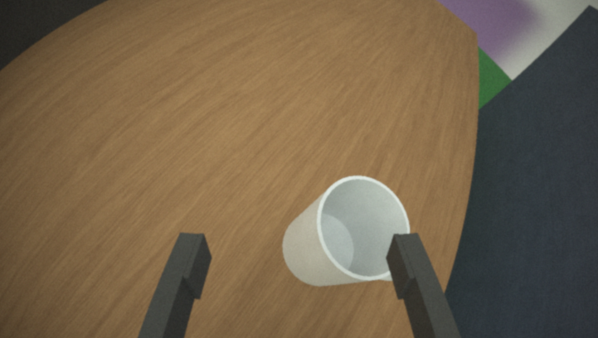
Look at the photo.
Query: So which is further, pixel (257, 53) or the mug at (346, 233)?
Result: pixel (257, 53)
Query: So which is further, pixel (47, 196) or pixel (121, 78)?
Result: pixel (121, 78)
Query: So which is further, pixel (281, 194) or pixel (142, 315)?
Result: pixel (281, 194)
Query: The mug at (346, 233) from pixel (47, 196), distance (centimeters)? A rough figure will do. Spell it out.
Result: thirty-eight centimetres
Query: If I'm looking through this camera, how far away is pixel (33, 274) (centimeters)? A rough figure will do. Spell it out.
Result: seventeen centimetres
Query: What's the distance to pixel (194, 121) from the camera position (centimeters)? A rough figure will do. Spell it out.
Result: thirty-two centimetres
